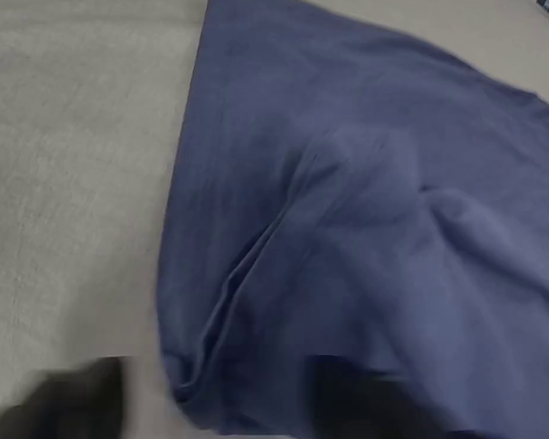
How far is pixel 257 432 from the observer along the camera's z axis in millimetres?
121

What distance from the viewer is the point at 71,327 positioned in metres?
0.110

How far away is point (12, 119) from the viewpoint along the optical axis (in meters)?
0.132

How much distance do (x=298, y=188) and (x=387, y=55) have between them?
0.167 m

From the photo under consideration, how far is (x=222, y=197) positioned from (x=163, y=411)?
0.100 metres

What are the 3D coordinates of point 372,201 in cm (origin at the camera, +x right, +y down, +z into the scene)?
(5.0, -0.9, 16.7)

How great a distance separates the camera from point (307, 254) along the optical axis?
0.153m

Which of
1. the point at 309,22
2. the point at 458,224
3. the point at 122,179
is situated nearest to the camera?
the point at 122,179

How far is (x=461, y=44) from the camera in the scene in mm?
293

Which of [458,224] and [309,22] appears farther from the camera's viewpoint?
[309,22]

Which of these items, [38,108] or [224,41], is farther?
[224,41]

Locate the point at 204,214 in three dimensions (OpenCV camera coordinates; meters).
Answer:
(-0.033, -0.002, 0.154)

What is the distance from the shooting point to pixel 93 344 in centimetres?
11.0

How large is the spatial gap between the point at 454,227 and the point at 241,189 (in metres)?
0.131

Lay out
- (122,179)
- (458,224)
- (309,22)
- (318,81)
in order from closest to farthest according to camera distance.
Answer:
(122,179)
(458,224)
(318,81)
(309,22)

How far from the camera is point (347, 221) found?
0.516 ft

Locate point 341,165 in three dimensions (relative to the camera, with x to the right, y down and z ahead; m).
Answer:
(0.038, -0.030, 0.182)

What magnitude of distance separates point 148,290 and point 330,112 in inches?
5.86

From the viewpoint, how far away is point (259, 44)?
0.198 metres

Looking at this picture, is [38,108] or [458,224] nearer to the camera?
[38,108]

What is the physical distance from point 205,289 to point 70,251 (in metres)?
0.061

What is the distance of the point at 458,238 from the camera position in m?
0.191
